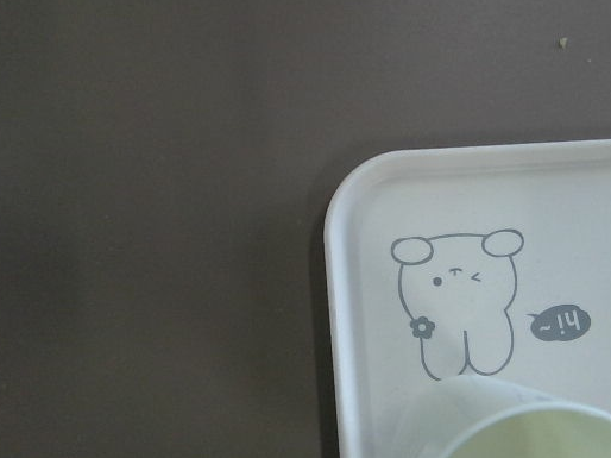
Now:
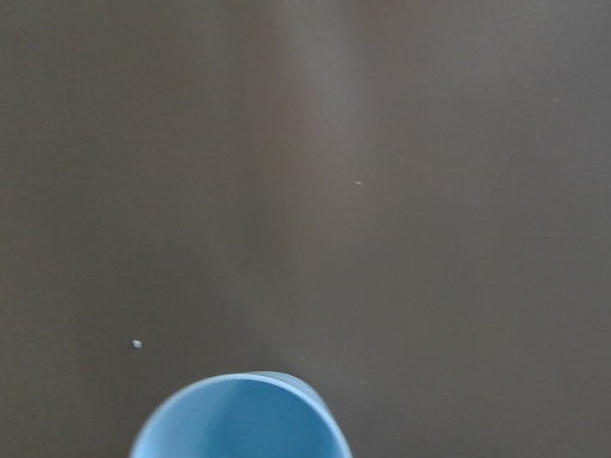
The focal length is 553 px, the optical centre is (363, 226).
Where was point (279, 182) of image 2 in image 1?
out of view
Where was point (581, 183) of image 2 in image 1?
out of view
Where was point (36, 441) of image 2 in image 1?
out of view
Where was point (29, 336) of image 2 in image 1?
out of view
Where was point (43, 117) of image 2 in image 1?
out of view
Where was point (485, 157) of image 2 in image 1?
out of view
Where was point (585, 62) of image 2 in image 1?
out of view
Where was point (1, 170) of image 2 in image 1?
out of view
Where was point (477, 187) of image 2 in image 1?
out of view
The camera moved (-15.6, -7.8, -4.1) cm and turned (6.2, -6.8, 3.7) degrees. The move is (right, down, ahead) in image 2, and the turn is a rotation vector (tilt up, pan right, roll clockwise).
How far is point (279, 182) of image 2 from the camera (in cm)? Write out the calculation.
In image 1: out of view, so can't triangulate
Depth ≈ 28.6 cm
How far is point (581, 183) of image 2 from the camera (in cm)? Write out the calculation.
In image 1: out of view, so can't triangulate
Depth ≈ 29.2 cm
